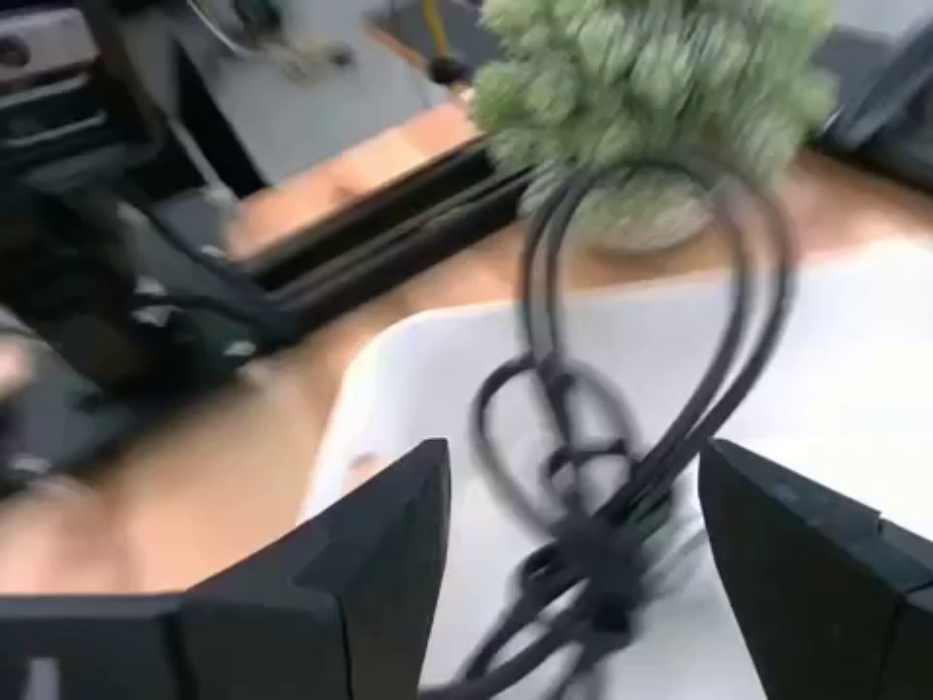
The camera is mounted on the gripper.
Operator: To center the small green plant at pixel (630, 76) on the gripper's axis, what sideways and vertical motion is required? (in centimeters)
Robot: right by 2.7 cm / up by 6.9 cm
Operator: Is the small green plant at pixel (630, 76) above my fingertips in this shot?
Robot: yes
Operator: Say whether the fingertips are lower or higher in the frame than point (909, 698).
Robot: higher
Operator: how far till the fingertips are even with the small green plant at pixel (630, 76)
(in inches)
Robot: 5.6 in
